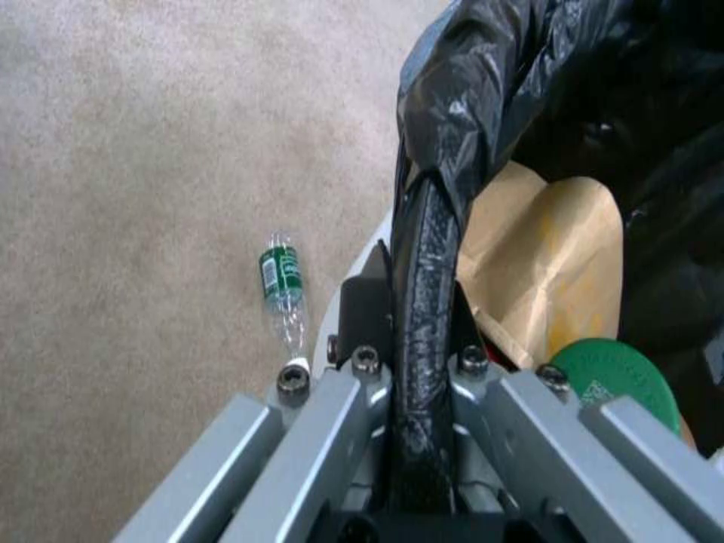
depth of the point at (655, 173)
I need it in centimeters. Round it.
18 cm
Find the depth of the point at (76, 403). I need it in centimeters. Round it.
44 cm
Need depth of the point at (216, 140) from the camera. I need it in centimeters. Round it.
68 cm
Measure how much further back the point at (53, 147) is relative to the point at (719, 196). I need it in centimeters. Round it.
38 cm
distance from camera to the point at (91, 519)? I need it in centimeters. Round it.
40 cm
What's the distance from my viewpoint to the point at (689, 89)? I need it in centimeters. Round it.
16 cm
